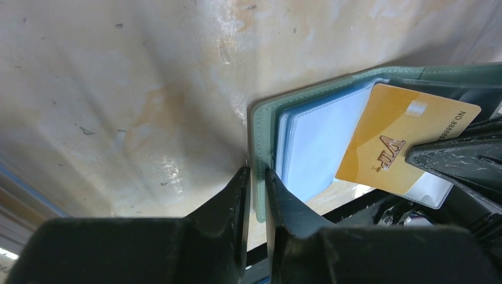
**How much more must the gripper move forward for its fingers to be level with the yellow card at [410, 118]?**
around 1.0 in

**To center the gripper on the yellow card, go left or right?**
right

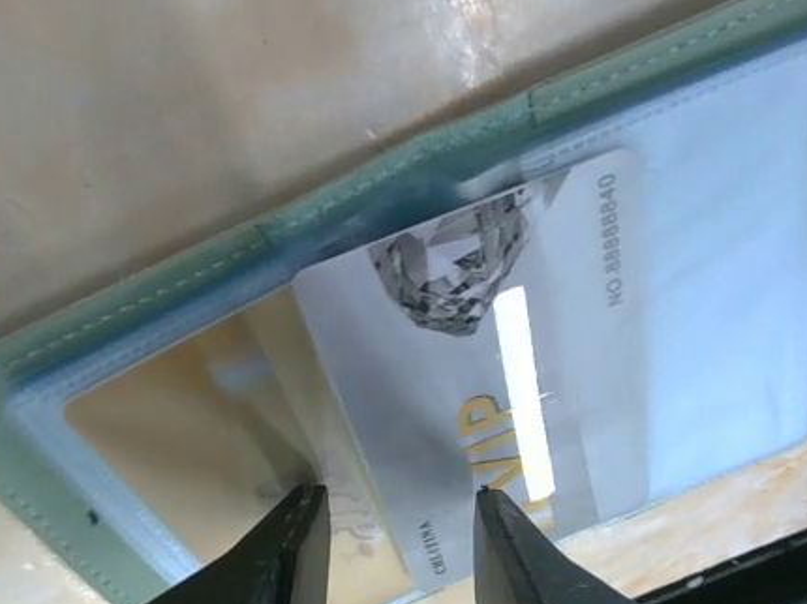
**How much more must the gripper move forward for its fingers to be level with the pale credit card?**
around 0.7 in

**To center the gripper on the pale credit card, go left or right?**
right

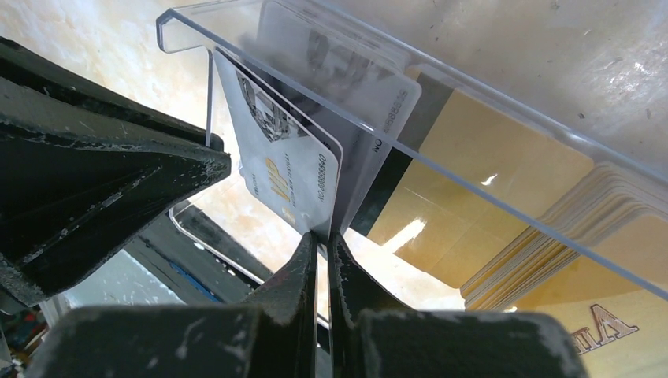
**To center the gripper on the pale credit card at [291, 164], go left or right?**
left

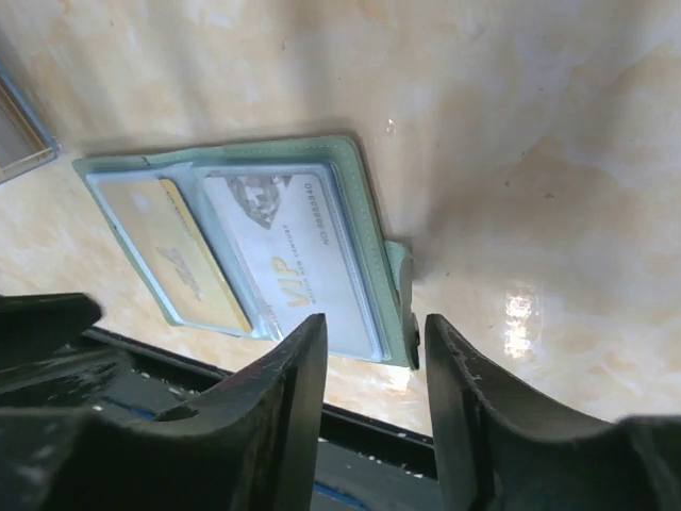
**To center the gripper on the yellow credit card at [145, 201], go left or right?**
left

